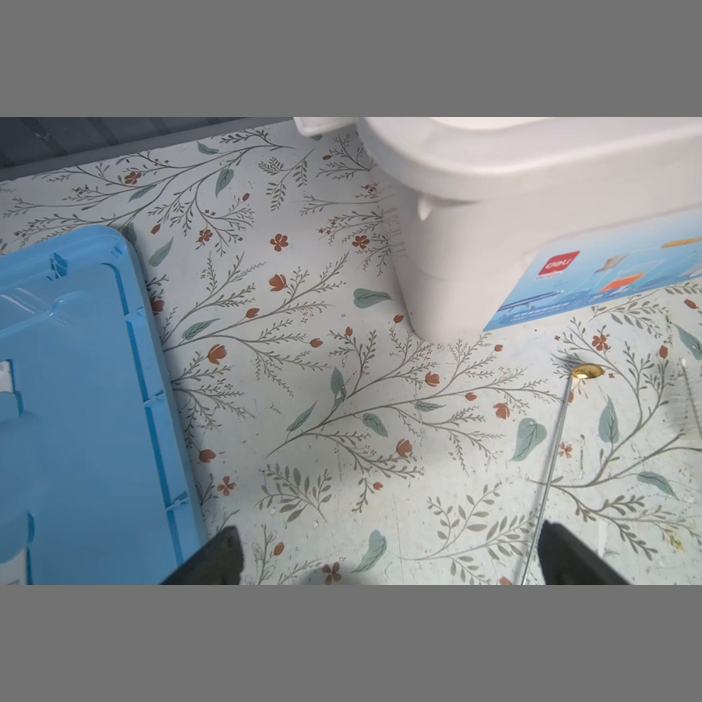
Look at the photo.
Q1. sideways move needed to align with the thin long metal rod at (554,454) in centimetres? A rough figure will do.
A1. Right by 12 centimeters.

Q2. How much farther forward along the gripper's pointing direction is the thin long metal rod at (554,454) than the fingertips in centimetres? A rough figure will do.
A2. About 10 centimeters.

